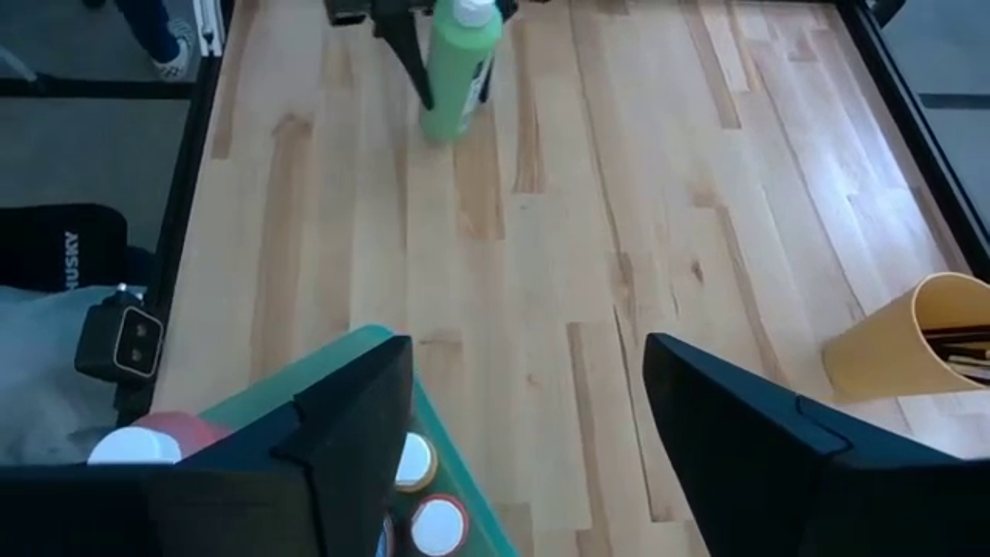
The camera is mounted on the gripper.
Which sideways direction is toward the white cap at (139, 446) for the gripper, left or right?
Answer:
Left.
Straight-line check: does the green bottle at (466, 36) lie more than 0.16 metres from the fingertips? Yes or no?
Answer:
Yes.
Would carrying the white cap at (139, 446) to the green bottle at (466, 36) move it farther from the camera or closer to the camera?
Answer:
Farther.
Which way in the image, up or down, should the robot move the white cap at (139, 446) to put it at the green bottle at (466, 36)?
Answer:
Up.
